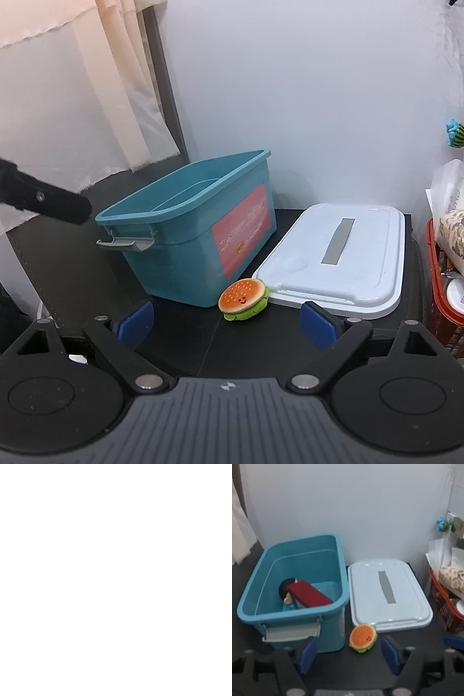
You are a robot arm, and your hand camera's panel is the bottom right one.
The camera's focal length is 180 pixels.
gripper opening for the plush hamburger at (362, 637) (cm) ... 5
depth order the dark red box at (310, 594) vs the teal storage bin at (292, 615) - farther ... dark red box
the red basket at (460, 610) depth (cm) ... 37
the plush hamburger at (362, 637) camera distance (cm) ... 36
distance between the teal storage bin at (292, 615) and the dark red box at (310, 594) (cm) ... 10
